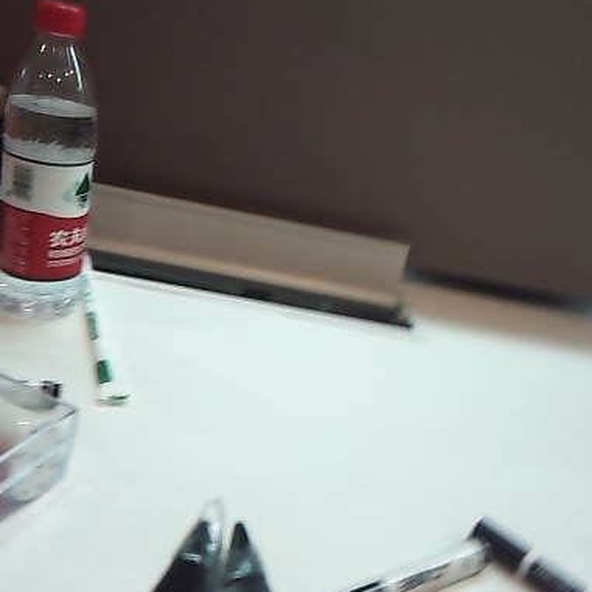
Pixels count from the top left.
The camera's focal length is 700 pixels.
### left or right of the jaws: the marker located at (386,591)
Right, judging by the image.

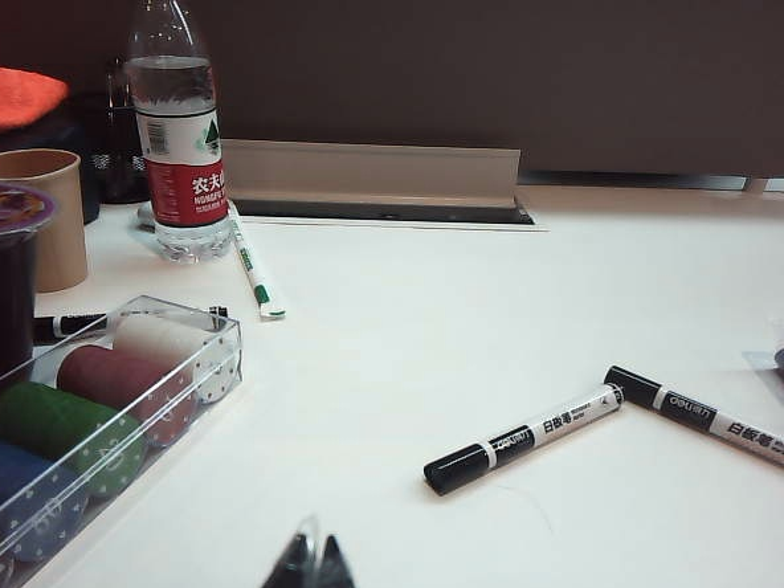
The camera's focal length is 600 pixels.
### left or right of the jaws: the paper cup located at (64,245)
Left, judging by the image.

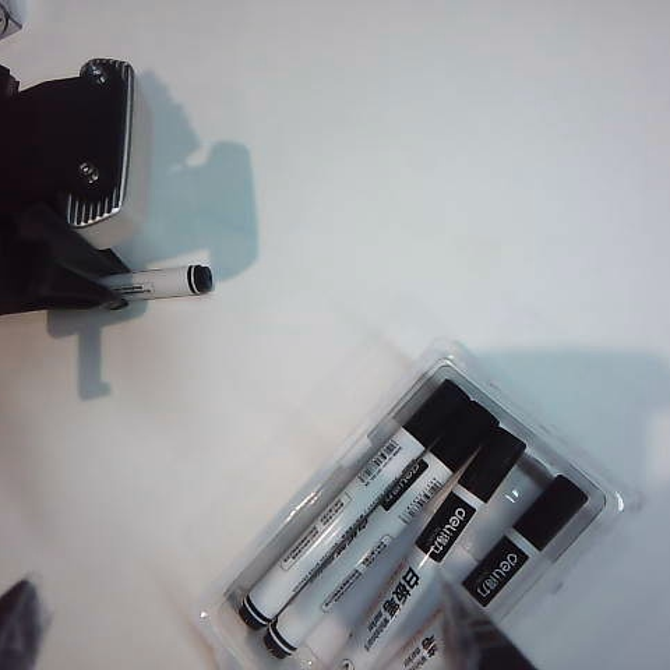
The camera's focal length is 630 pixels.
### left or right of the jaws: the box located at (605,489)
Right, judging by the image.

